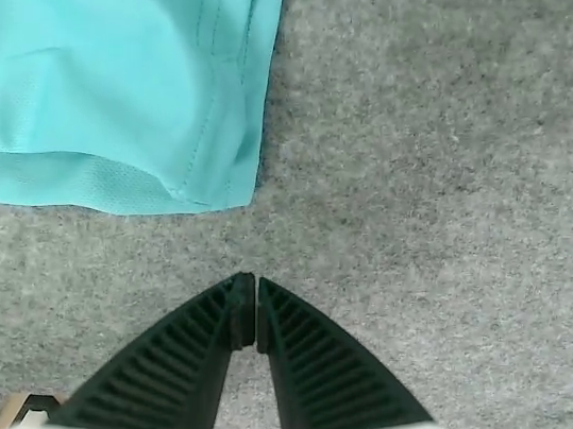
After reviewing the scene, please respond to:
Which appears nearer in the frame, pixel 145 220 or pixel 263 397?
pixel 145 220

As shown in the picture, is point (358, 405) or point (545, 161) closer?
point (358, 405)

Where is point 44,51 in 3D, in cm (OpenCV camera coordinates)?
(-9.7, -6.6, 19.3)

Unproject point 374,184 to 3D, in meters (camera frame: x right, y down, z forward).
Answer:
(0.041, -0.014, 0.222)

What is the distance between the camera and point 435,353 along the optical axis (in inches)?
10.23

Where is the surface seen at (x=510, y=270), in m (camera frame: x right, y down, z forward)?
(0.112, 0.028, 0.241)

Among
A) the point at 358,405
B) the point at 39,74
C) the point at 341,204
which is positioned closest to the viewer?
the point at 358,405

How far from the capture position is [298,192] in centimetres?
22.3

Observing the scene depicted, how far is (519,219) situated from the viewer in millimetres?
229

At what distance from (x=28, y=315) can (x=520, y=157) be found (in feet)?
0.828

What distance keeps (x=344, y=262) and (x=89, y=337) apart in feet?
0.455

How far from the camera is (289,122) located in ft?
0.690

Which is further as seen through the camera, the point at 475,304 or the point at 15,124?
the point at 475,304

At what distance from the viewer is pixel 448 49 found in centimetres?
19.9

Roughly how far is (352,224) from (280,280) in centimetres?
4.6

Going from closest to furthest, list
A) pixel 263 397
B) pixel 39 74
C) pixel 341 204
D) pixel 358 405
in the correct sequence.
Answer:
pixel 358 405 → pixel 39 74 → pixel 341 204 → pixel 263 397

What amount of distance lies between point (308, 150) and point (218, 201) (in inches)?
1.83

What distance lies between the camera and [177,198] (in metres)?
0.201

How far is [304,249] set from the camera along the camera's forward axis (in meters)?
0.234

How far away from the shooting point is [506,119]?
0.691 ft

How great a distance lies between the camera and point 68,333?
9.92 inches

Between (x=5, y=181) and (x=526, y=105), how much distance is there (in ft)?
0.745

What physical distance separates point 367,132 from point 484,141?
0.173 feet
